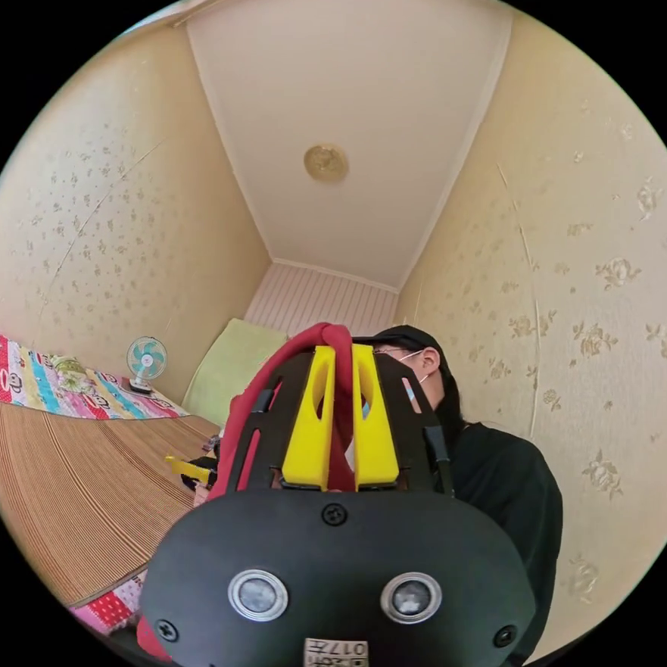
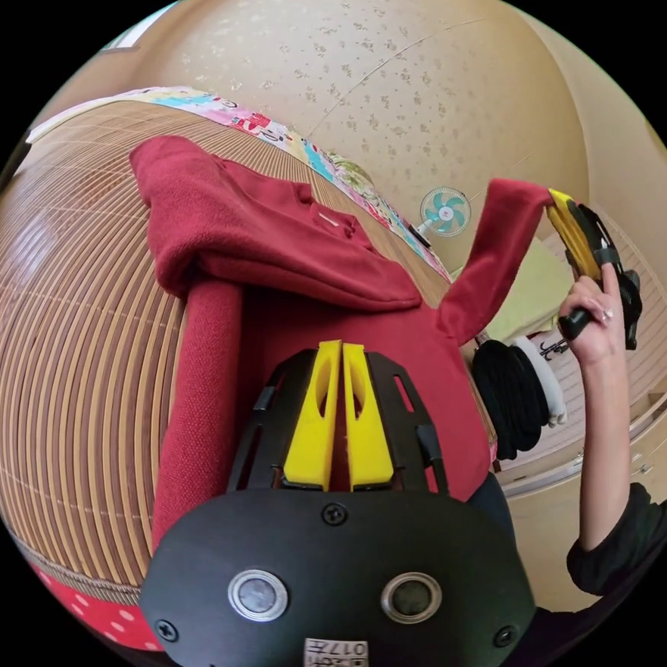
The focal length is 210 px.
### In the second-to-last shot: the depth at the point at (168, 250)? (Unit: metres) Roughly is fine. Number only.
2.0

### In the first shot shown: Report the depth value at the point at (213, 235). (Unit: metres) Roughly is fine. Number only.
2.6

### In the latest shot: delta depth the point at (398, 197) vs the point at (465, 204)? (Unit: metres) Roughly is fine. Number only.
0.3

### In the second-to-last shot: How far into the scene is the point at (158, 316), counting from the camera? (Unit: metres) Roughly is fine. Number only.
2.1

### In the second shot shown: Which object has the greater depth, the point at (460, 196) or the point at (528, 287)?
point at (528, 287)

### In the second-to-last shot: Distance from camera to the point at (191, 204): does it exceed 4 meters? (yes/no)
no

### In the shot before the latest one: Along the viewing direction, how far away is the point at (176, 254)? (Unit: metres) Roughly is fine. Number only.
2.2

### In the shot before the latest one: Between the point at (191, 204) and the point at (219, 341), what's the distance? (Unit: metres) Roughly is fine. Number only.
2.1

